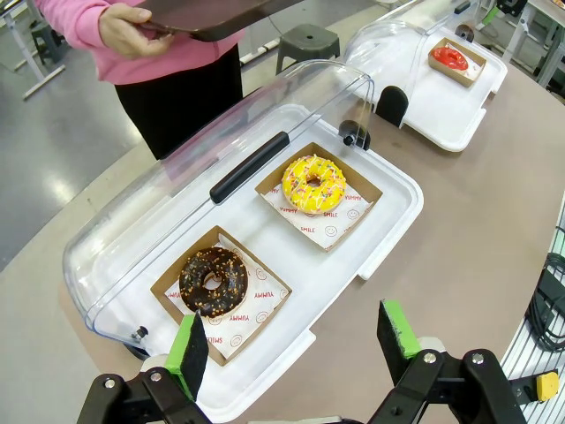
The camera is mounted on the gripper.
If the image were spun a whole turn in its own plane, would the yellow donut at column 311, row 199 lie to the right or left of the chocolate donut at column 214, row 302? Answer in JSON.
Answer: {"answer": "right"}
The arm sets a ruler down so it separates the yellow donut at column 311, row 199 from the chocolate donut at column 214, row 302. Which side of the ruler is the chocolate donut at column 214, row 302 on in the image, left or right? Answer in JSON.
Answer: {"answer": "left"}
